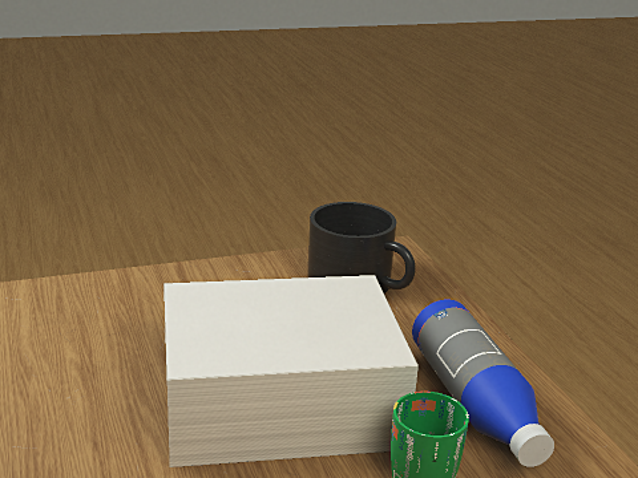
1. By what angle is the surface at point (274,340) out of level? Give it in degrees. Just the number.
0
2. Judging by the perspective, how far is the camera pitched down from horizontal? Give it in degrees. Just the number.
26
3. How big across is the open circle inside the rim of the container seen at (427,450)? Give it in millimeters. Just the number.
51
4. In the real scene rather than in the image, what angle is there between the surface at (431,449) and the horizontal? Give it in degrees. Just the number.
89
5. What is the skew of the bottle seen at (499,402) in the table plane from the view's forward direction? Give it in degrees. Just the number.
17
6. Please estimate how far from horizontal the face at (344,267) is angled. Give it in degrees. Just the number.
90
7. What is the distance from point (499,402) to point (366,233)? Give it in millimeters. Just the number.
320
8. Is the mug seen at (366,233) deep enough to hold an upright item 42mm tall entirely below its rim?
Yes.
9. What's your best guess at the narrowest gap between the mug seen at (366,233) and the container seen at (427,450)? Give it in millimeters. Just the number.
226
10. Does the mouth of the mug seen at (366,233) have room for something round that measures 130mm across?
No.
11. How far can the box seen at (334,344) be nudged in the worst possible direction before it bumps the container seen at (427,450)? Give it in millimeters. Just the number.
4
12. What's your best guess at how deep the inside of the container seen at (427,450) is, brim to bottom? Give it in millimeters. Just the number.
55
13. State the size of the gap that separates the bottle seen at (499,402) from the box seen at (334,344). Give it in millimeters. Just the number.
36
